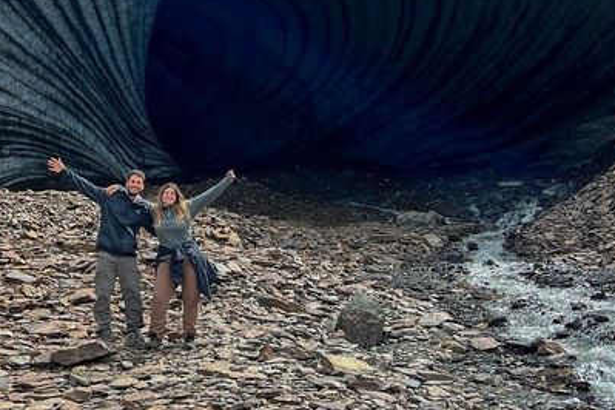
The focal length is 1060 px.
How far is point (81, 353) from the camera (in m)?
6.46
